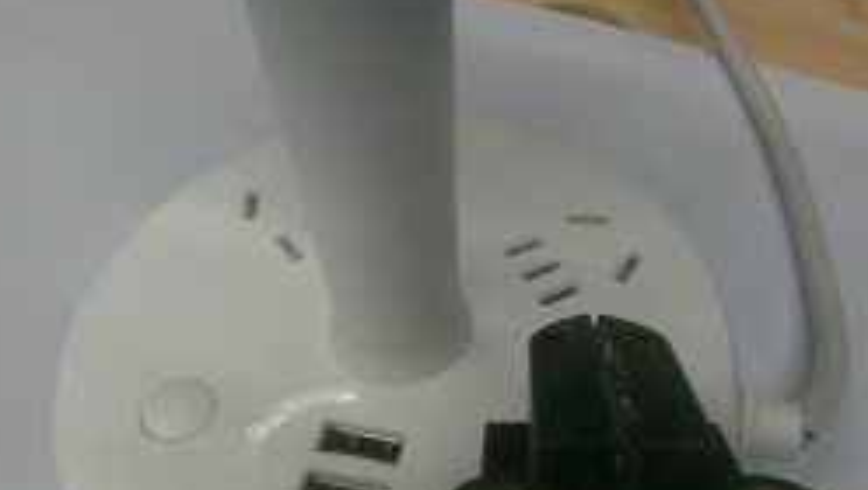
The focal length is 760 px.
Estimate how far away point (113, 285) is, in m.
0.137
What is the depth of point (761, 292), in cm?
18.0
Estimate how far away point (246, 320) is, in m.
0.133
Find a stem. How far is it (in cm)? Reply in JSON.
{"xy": [355, 134], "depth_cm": 8.8}
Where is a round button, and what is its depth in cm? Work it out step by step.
Pixel: (176, 407)
Opposite edges: (141, 411), (215, 411)
Size in pixels = 215 − 141 = 74 px
Physical size ≈ 1.2 cm
Depth = focal length × physical size / size in pixels = 760 × 1.2 / 74 = 12.3 cm
